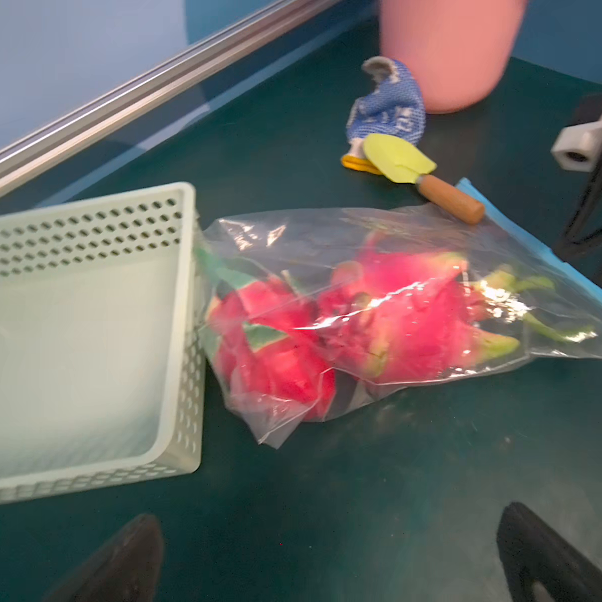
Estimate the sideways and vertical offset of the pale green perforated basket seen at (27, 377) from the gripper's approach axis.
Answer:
To line the gripper up with the pale green perforated basket seen at (27, 377) in its own frame, it should move 0.284 meters left and 0.101 meters down.
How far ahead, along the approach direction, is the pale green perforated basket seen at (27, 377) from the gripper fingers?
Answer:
0.203 meters or so.
